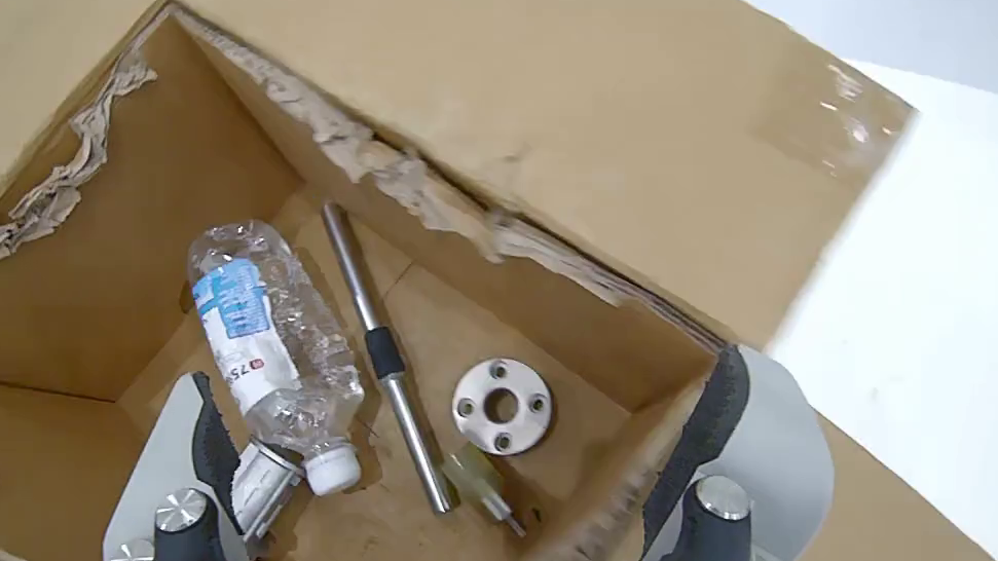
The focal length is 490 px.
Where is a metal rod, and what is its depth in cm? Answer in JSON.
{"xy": [385, 364], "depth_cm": 30.4}
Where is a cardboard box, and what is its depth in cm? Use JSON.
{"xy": [587, 167], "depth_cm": 17.0}
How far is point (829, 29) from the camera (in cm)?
100.2
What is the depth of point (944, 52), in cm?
94.9
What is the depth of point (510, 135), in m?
0.178
